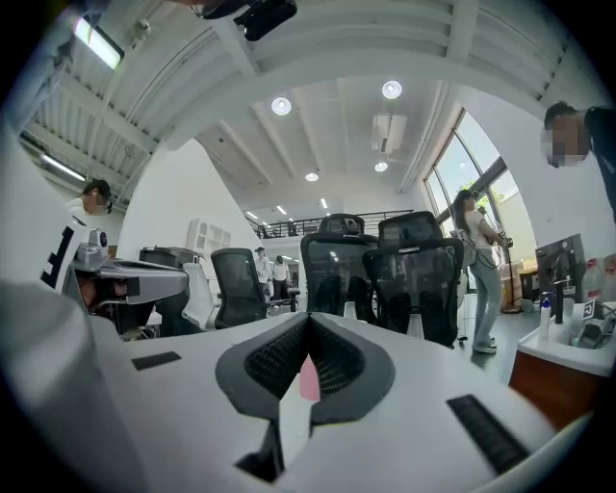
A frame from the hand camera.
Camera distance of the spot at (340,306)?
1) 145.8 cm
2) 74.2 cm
2
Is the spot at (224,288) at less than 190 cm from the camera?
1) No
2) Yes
2
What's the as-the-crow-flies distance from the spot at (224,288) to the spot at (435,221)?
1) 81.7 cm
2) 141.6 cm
2
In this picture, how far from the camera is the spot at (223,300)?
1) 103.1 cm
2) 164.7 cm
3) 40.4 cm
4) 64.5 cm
1
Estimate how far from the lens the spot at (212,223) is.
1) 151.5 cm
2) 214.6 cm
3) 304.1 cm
3
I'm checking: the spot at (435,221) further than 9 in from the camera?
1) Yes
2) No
1
